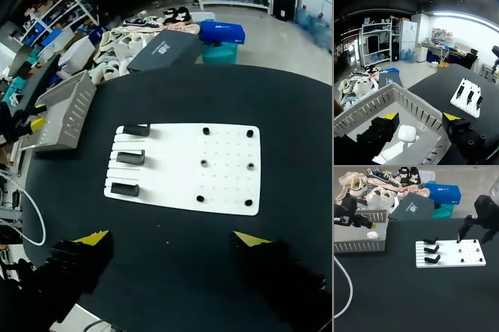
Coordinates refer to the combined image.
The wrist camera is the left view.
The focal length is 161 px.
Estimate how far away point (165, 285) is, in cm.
25.4
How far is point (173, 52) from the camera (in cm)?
53.7
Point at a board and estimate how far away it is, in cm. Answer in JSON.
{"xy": [184, 167], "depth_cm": 28.1}
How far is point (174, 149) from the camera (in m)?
0.29
